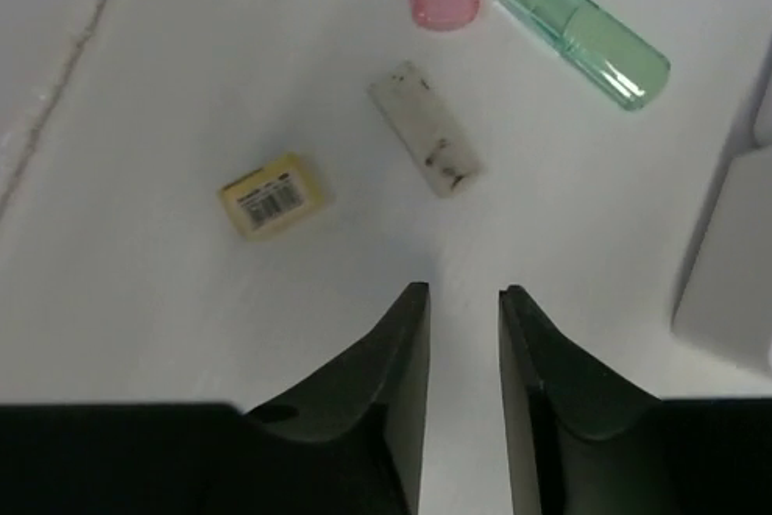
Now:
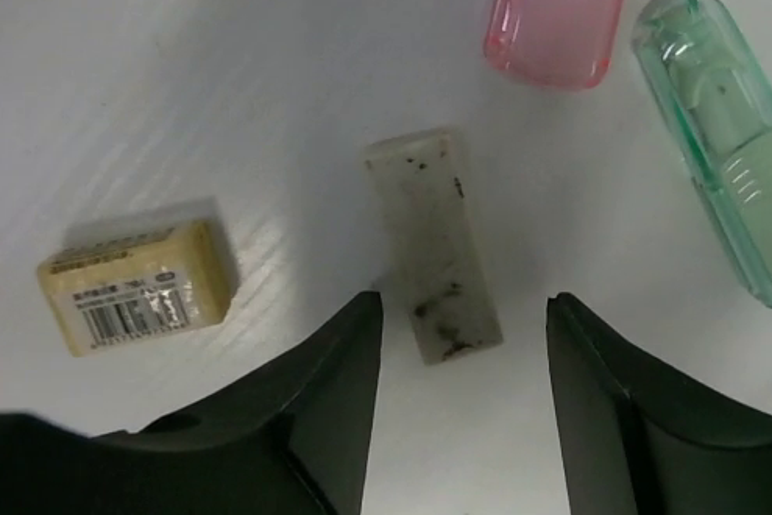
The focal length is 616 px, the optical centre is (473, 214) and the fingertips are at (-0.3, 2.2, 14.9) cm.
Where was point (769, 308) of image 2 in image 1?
[633, 107]
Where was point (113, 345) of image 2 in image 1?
[264, 225]
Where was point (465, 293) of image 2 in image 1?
[452, 143]
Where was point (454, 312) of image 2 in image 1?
[449, 157]
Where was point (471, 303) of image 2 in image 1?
[457, 149]
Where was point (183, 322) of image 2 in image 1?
[299, 202]
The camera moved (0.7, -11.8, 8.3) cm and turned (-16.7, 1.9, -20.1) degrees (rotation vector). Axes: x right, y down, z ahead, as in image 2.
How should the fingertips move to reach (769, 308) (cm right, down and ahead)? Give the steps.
In image 1: (633, 107)
Lens distortion: small
Corrected for the turn = (633, 107) rotated by (16.7, -1.9, 20.1) degrees = (686, -22)
Shift in y = -22 - 308 = -330 px
Pixels from centre = -22 - 214 = -236 px
Depth = (focal length · move down - pixels from centre · move ahead) / shift = (616 · (-11.8) - (-236) · 8.3) / (-330) = (-7268.8 - (-1958.8)) / (-330) = -5310 / (-330) = 16.1 cm
Right of the camera = (x - centre x) · depth / focal length = (769 - 473) · 16.1 / 616 = 7.7 cm
Down from the camera = (y - centre y) · depth / focal length = (308 - 214) · 16.1 / 616 = 2.5 cm
Offset = (right, down, depth) - fingertips = (7.7, 2.5, 16.1) - (-0.3, 2.2, 14.9) = (8.0, 0.3, 1.2) cm
Between the fingers? no
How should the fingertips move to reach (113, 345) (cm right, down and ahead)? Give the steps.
In image 1: (264, 225)
Lens distortion: small
Corrected for the turn = (264, 225) rotated by (16.7, -1.9, 20.1) degrees = (271, -39)
Shift in y = -39 - 345 = -384 px
Pixels from centre = -39 - 214 = -253 px
Depth = (focal length · move down - pixels from centre · move ahead) / shift = (616 · (-11.8) - (-253) · 8.3) / (-384) = (-7268.8 - (-2099.9)) / (-384) = -5168.9 / (-384) = 13.5 cm
Right of the camera = (x - centre x) · depth / focal length = (113 - 473) · 13.5 / 616 = -7.9 cm
Down from the camera = (y - centre y) · depth / focal length = (345 - 214) · 13.5 / 616 = 2.9 cm
Offset = (right, down, depth) - fingertips = (-7.9, 2.9, 13.5) - (-0.3, 2.2, 14.9) = (-7.6, 0.7, -1.4) cm
Between the fingers? no
